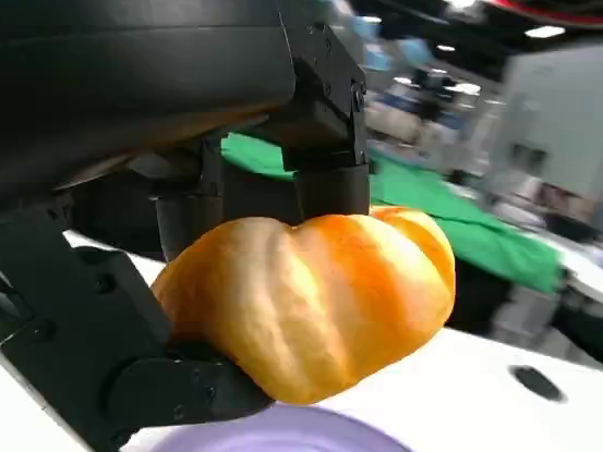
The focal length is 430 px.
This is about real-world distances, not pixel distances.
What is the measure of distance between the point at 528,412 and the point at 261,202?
0.451 metres

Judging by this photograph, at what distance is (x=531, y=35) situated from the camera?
3.717 metres

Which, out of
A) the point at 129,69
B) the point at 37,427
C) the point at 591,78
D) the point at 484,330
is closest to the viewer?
the point at 129,69

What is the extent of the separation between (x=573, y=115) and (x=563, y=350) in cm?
97.2

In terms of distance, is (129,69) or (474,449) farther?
(474,449)

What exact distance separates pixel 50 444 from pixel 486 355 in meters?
0.440

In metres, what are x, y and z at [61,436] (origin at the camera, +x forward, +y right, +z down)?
(0.231, -0.129, 0.114)

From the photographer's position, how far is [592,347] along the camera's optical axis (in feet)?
4.936

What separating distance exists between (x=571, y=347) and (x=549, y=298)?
3.492 ft

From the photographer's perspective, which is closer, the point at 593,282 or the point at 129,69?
the point at 129,69

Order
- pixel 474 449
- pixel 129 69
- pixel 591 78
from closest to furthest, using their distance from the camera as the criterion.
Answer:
1. pixel 129 69
2. pixel 474 449
3. pixel 591 78

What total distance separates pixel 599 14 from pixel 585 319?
120.01 inches

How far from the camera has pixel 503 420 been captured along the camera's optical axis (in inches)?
14.90

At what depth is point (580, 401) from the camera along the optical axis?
1.511 feet

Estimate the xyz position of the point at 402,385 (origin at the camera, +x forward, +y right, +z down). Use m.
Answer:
(0.383, 0.090, 0.142)

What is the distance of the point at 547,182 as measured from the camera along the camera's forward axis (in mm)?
1106

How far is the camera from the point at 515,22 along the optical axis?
368.5 cm

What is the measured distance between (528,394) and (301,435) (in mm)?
297

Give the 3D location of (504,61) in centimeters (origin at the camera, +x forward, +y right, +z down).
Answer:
(382.3, 183.1, -149.5)

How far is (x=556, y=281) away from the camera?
2.343 feet

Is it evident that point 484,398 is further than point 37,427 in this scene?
Yes

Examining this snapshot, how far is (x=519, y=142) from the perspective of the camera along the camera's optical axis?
122.2 centimetres

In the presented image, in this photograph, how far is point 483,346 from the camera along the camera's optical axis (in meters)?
0.517
